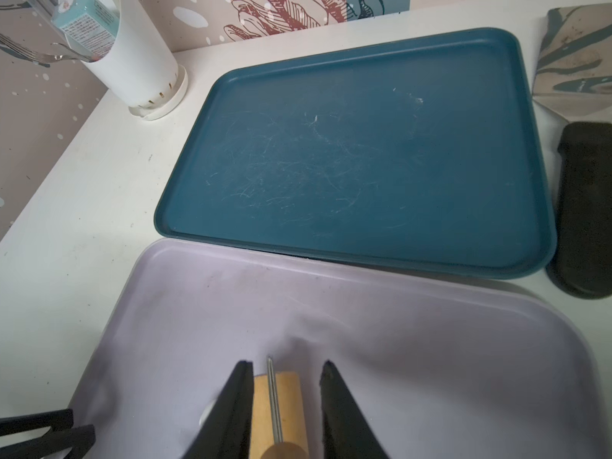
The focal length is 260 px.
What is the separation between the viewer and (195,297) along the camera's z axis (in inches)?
9.92

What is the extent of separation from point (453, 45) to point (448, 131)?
0.400 ft

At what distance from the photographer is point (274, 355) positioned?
8.40 inches

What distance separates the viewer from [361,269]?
0.744 ft

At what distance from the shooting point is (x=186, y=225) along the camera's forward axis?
0.294m

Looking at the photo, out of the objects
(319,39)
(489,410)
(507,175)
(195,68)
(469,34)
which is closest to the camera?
(489,410)

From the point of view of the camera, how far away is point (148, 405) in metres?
0.218

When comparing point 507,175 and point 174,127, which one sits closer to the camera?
point 507,175

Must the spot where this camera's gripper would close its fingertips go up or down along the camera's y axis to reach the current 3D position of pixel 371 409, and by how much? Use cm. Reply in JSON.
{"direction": "down", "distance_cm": 6.7}

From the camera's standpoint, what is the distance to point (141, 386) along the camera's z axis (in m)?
0.227

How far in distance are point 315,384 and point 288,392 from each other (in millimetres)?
32

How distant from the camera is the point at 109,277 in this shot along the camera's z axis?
295 mm

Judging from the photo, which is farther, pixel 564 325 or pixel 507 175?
pixel 507 175

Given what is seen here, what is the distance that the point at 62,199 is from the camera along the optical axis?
38.6 cm

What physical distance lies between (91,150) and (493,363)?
59.9cm

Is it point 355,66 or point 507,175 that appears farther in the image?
point 355,66

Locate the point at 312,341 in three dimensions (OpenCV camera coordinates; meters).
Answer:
(0.004, 0.085, 0.212)

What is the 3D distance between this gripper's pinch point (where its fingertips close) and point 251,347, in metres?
0.138

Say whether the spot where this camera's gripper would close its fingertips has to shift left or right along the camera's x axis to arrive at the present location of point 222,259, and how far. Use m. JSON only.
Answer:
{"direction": "left", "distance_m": 0.080}

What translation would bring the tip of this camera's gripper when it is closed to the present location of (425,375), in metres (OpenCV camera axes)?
(0.090, 0.045, 0.093)

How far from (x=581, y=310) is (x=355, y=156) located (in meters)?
0.200

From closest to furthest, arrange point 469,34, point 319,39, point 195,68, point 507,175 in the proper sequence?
point 507,175 → point 469,34 → point 319,39 → point 195,68

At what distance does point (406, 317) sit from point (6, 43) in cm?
74.1

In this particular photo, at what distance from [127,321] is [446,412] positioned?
0.972 feet

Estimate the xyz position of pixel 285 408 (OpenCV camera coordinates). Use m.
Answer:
(-0.014, 0.104, 0.162)

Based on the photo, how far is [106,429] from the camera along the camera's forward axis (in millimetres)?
218

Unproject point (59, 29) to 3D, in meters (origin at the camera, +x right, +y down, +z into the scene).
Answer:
(-0.338, -0.255, 0.320)
